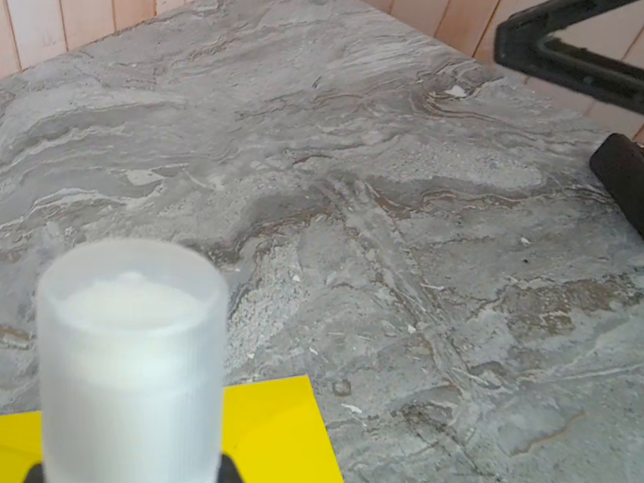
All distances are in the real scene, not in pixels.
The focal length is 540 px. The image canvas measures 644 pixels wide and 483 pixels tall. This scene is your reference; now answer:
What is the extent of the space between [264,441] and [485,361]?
0.173 metres

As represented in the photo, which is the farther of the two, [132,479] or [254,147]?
[254,147]

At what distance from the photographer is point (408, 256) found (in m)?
0.495

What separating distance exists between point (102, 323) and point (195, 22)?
2.173 feet

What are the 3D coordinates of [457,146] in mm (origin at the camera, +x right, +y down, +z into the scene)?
(122, -90, 600)

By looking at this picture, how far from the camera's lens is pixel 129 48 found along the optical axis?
595mm

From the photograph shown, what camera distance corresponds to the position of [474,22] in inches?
30.35

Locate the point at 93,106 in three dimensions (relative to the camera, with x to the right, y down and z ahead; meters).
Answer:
(-0.233, -0.131, 0.520)

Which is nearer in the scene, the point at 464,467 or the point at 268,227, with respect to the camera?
the point at 464,467

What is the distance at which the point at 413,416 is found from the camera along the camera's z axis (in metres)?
0.412

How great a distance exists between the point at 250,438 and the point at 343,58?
0.437m

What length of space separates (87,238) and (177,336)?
1.305 feet

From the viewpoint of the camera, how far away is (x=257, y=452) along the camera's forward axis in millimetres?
363

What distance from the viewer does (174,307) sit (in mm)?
68

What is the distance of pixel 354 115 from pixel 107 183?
0.883 feet

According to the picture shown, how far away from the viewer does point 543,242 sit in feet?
1.772

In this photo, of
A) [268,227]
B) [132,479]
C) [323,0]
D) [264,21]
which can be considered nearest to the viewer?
[132,479]

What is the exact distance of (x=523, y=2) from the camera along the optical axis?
727 mm

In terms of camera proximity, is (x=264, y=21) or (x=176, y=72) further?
(x=264, y=21)

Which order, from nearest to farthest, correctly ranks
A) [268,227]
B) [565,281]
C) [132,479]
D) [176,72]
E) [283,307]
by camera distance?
[132,479], [283,307], [268,227], [565,281], [176,72]

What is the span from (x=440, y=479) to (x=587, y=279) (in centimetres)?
21.7

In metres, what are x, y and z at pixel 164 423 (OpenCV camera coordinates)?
(-0.019, 0.021, 0.067)

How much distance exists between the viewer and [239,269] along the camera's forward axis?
44.4 cm
